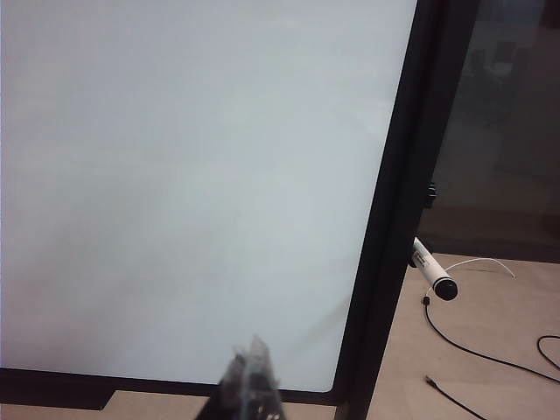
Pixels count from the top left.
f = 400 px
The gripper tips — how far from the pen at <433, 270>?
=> 22.8 centimetres.
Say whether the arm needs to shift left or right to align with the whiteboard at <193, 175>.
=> Left.
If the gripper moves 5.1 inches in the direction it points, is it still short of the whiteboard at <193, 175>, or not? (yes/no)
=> Yes.
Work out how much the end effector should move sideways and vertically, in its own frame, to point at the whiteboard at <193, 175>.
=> 6.6 centimetres to the left / 5.7 centimetres down.
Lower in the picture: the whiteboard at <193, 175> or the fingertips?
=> The fingertips.
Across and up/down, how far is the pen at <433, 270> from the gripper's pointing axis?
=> 11.4 centimetres to the right / 10.9 centimetres down.
